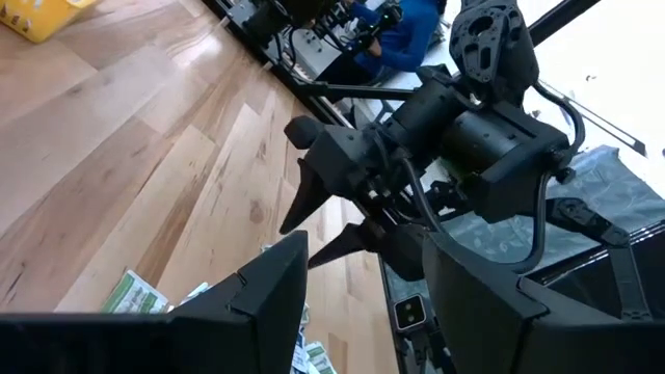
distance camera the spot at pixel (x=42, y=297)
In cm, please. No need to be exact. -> approximately 18 cm
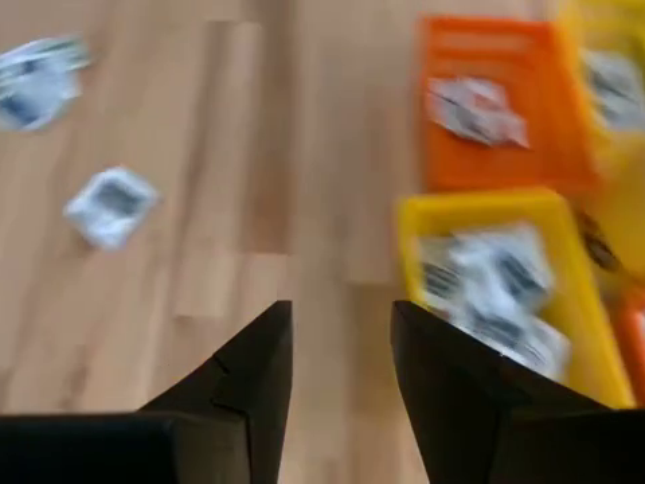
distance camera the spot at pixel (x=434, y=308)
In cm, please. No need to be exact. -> approximately 28 cm
